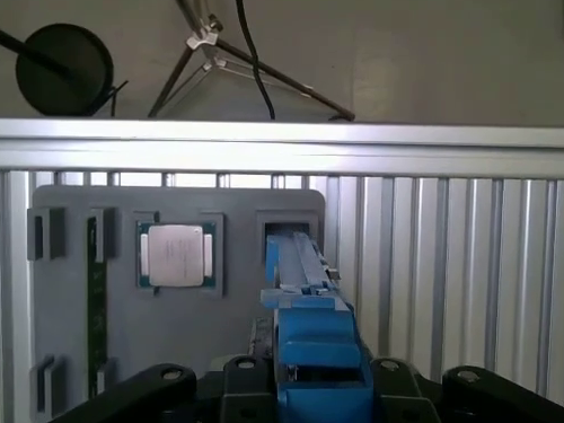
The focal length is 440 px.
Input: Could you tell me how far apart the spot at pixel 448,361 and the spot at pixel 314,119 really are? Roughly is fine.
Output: 0.87 meters
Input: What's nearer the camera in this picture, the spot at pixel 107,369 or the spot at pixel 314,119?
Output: the spot at pixel 107,369
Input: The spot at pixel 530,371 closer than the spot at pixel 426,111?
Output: yep
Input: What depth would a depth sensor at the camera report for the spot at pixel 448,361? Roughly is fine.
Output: 0.34 meters
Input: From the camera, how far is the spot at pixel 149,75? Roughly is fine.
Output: 1.11 meters
